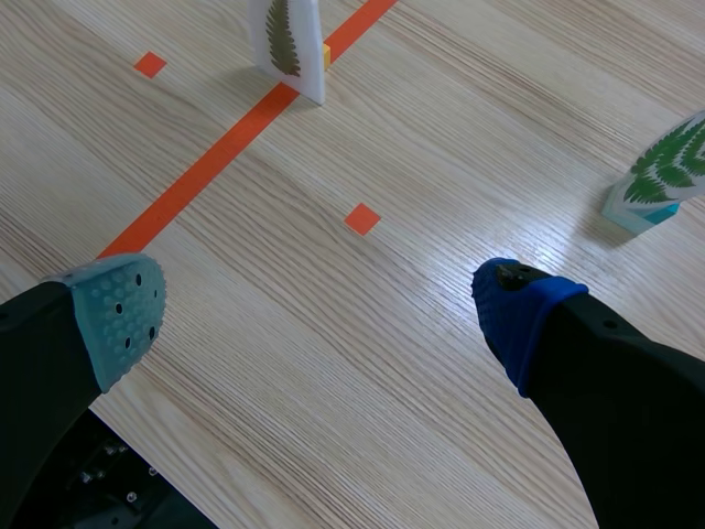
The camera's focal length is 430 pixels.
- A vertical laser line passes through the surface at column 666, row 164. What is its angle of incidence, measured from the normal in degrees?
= 75
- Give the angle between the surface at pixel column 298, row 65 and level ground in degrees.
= 87
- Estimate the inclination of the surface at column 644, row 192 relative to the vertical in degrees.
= 7
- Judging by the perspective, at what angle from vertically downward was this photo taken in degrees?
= 18
